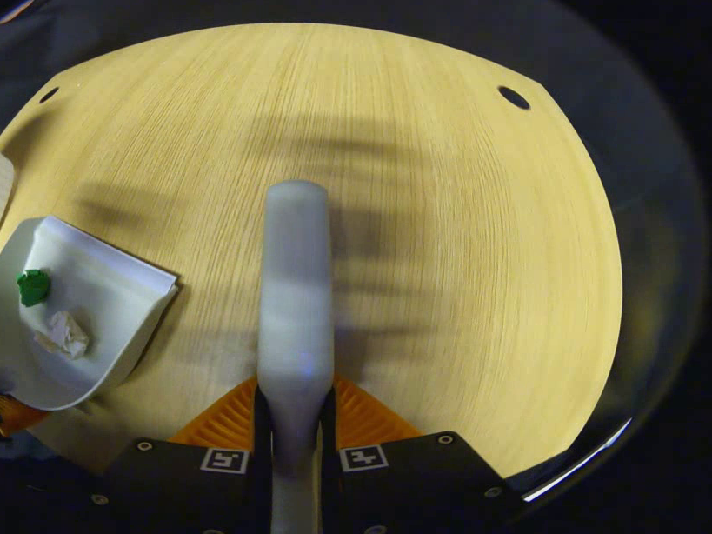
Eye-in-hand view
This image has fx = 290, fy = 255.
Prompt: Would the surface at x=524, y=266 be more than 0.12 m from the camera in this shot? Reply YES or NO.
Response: YES.

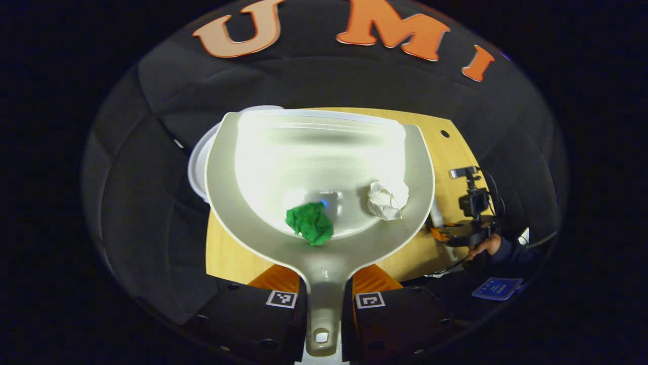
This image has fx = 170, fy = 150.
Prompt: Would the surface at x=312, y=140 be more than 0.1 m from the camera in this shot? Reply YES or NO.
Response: YES.

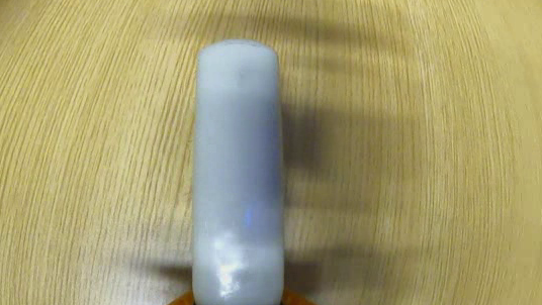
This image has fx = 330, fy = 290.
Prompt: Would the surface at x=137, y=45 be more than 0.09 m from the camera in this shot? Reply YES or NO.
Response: YES.

